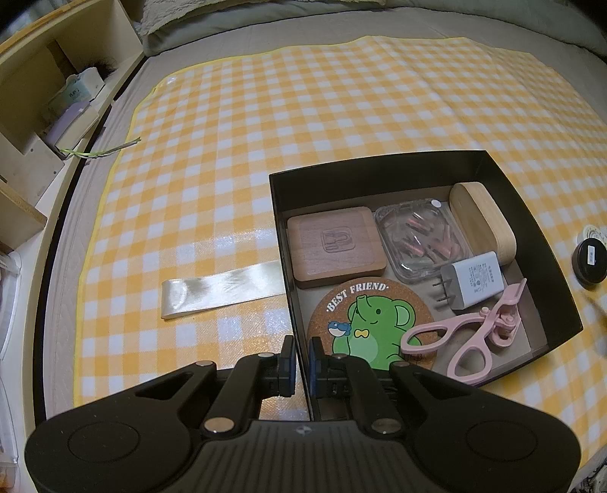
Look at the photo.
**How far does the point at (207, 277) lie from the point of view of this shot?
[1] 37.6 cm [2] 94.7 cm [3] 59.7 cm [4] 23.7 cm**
4

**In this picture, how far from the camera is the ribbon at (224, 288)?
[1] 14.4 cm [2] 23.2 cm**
2

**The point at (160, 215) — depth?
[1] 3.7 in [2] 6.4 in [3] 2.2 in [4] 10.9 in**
4

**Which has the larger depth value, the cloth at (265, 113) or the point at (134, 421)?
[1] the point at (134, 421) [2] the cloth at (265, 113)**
2

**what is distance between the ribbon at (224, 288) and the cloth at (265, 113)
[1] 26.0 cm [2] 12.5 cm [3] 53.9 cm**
1

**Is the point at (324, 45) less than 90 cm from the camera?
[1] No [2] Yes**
2

